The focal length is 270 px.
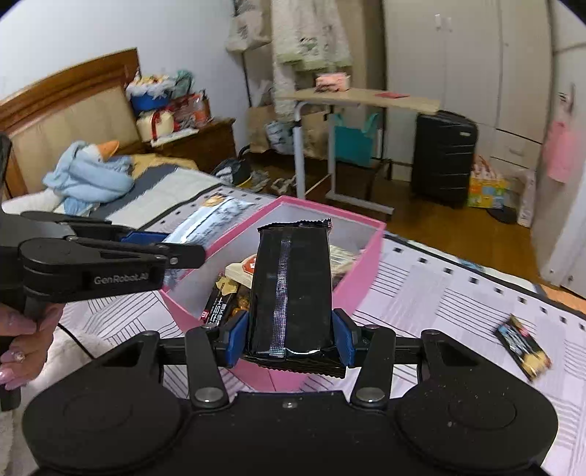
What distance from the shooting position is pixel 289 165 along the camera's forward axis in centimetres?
181.1

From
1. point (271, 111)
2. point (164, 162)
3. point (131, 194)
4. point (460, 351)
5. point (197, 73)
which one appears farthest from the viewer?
point (271, 111)

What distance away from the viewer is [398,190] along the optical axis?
5.080 ft

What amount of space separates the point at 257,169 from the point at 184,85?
771mm

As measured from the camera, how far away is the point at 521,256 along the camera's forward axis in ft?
3.345

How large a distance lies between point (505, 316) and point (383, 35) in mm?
1541

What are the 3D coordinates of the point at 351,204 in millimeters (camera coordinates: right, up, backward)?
(342, 270, -1424)

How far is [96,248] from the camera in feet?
0.404

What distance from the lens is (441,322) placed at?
360mm

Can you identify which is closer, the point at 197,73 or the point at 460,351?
the point at 460,351

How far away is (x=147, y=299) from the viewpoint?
459 mm

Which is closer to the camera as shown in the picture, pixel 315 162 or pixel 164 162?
pixel 164 162

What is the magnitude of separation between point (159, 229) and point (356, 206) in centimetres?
104.9

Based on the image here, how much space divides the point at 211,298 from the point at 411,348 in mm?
354

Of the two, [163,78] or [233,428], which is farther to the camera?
[163,78]

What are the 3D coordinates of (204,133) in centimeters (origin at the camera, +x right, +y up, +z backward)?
(-40.3, 58.6, -118.6)

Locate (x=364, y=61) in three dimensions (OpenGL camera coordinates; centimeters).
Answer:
(47.4, 119.5, -133.3)

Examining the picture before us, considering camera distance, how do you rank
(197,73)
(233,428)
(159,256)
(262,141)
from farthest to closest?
(262,141) → (197,73) → (159,256) → (233,428)

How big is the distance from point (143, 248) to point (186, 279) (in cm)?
23.9

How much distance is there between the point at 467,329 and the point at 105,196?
1.065 meters

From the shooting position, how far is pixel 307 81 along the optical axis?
153.6 cm

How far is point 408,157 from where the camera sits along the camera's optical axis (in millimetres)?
1518

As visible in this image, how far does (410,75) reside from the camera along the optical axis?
46.93 inches
